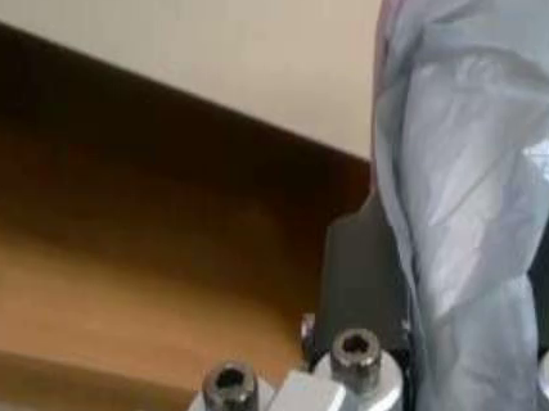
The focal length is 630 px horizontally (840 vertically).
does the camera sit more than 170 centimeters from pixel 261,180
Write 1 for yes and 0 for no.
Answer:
0
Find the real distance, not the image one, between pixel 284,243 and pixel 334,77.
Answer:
29.8 centimeters
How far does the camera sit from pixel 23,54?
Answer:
66.2 centimeters
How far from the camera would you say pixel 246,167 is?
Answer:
69.0 centimeters
